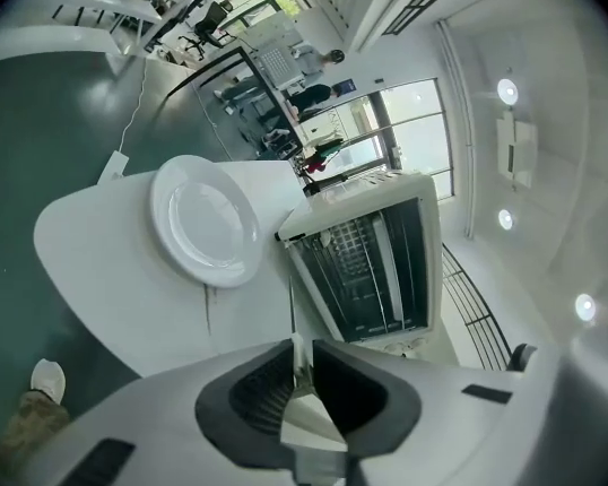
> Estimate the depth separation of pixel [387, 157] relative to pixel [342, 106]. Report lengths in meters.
It's 0.70 meters farther away.
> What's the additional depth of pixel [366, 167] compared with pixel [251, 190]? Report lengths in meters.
Approximately 4.28 meters.
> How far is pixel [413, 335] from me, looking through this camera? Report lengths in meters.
Maybe 0.34 meters.
